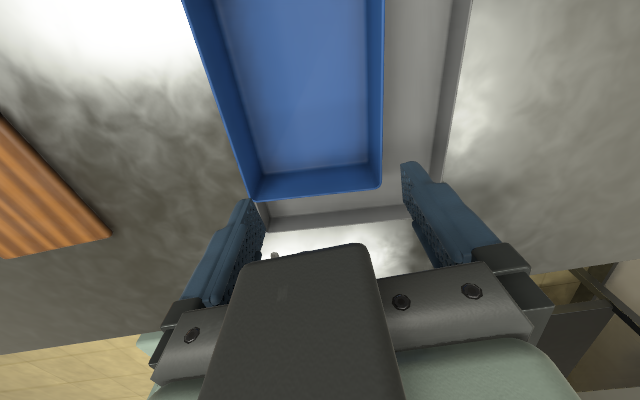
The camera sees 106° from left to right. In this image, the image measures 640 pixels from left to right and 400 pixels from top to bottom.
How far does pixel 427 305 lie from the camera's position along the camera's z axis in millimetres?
61

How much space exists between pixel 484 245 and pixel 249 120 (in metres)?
0.373

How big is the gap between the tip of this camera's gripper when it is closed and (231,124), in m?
0.225

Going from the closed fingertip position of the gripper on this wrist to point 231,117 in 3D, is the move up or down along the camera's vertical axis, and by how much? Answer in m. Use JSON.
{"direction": "up", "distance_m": 0.109}

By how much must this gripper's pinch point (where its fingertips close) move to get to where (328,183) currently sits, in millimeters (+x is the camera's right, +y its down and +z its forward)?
(8, -25, 225)

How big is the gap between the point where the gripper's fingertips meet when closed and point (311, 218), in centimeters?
32.4

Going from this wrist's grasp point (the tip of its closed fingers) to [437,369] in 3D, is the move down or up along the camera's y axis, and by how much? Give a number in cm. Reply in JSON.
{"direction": "down", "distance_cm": 3.5}

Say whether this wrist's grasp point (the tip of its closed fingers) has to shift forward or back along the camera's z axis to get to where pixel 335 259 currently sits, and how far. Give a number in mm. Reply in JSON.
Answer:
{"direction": "back", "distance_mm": 106}

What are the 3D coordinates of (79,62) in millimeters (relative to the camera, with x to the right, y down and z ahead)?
(-345, -197, 346)

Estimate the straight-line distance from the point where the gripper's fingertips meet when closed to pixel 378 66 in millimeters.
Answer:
205

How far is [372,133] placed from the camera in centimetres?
36.3

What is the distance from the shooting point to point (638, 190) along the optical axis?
1.545ft

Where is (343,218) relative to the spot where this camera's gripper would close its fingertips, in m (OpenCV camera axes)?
(0.040, 0.037, 0.308)

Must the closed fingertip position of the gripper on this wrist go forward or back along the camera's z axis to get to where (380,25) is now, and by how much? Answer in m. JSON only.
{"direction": "forward", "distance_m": 0.092}

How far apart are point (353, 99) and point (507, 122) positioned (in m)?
0.260

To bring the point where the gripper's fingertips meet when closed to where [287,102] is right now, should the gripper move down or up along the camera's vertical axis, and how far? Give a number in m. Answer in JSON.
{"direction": "up", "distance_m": 0.149}

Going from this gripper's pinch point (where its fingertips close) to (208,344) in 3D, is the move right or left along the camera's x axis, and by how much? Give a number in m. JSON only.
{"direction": "left", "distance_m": 0.036}

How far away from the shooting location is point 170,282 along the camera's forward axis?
615mm

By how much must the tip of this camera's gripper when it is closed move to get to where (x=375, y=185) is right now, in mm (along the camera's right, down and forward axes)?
(78, -21, 200)

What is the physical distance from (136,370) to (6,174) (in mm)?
3637
